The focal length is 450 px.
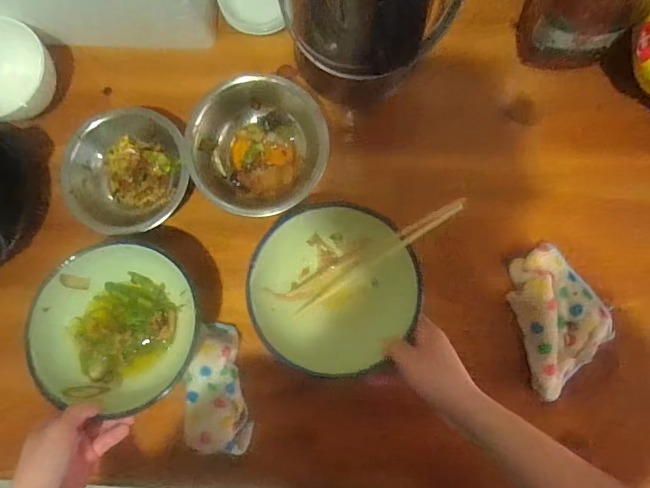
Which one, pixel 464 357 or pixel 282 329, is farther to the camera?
pixel 464 357

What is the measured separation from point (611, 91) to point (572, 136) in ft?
0.243

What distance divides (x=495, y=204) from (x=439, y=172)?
7.8 cm

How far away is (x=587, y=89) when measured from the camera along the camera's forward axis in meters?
0.545

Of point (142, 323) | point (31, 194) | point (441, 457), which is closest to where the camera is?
point (441, 457)

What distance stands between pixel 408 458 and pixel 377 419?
47 mm

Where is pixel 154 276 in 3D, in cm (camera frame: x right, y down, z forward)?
(-19.6, 3.7, 52.3)

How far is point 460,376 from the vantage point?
0.404 meters

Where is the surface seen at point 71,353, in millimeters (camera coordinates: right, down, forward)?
(-273, 118, 487)

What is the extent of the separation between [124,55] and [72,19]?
0.064m

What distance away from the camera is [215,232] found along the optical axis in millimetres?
545

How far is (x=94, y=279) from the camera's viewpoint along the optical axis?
0.500 m

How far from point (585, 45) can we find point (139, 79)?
52.2cm

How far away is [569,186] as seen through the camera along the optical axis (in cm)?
53.0

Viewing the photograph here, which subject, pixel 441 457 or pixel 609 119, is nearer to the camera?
pixel 441 457

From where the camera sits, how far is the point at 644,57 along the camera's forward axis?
433 mm

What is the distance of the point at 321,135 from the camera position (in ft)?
1.634

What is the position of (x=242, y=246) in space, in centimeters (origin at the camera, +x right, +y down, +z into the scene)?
(-10.0, 0.3, 54.8)

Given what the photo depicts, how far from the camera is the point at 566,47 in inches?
19.23

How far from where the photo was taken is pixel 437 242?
565mm

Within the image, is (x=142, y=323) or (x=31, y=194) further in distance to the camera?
(x=31, y=194)

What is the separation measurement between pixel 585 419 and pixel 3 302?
706 mm

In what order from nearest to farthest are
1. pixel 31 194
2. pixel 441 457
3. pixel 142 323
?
pixel 441 457 → pixel 142 323 → pixel 31 194
